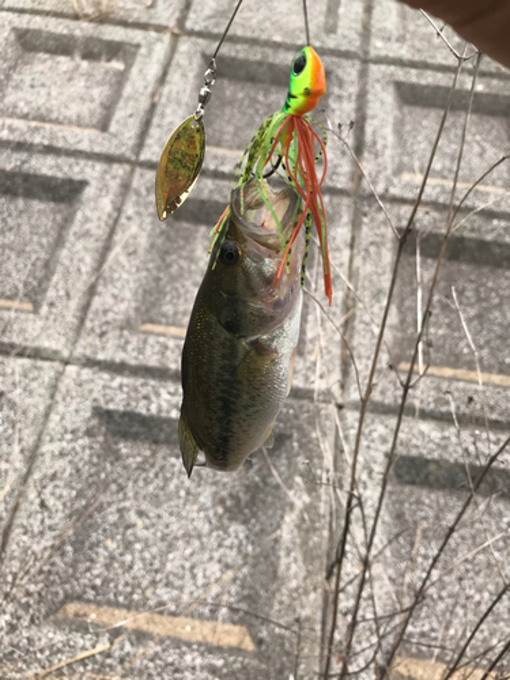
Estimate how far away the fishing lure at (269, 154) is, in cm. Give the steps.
Opposite edges: (297, 53), (303, 284)
True span ≈ 8.7 cm
Span in pixels = √((303 - 297)² + (284 - 53)²) = 231 px
Focal length ≈ 650 px
Depth = focal length × true span / span in pixels = 650 × 8.7 / 231 = 24.5 cm
